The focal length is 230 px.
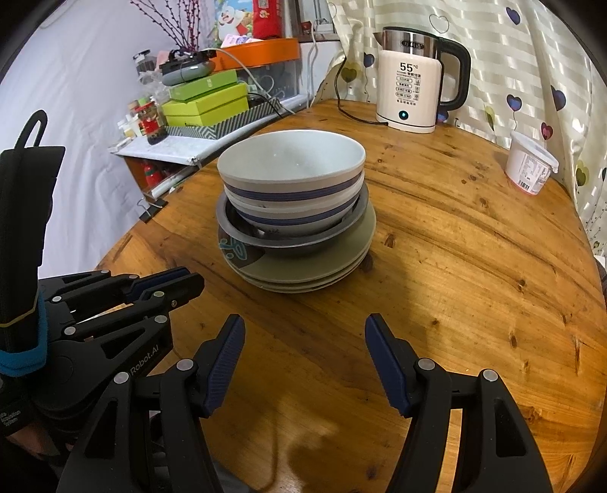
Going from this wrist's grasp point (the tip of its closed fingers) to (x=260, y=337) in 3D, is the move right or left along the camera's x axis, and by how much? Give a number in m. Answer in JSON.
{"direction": "left", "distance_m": 0.036}

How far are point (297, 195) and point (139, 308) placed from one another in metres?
0.111

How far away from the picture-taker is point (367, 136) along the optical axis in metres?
0.388

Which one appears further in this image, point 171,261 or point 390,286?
point 171,261

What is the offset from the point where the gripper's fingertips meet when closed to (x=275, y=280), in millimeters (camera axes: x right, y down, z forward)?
(-22, -20, 44)

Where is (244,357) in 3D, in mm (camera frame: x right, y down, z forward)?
(-47, 80, 171)

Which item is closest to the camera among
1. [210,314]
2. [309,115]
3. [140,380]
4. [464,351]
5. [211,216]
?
[140,380]

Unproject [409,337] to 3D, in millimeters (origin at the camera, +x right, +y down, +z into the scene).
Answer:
(86, 64, 167)

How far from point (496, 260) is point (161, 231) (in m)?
0.423

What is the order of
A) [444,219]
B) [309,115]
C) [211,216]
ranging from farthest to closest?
1. [309,115]
2. [211,216]
3. [444,219]

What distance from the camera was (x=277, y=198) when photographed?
136 millimetres

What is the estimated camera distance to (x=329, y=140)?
19.0 cm

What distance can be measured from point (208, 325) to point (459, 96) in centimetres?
59.7

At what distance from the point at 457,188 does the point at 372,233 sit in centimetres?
20.7

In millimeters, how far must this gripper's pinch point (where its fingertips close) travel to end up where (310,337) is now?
56

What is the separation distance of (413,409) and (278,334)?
135 millimetres

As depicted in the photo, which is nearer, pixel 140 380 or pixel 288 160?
pixel 140 380

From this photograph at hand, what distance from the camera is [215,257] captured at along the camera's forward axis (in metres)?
0.238

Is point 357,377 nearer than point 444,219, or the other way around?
point 357,377

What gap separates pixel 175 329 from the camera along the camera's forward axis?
189mm

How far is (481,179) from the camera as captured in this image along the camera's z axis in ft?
0.962

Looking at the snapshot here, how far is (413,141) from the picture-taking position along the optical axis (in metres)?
0.376

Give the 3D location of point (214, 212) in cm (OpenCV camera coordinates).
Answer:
(-11.7, -5.8, 28.6)

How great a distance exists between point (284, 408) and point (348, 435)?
0.051 m

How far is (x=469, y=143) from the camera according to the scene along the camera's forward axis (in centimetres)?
38.5

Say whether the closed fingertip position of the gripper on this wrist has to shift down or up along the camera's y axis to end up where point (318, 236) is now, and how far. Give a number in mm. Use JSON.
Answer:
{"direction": "up", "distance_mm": 50}

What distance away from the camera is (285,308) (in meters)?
0.195
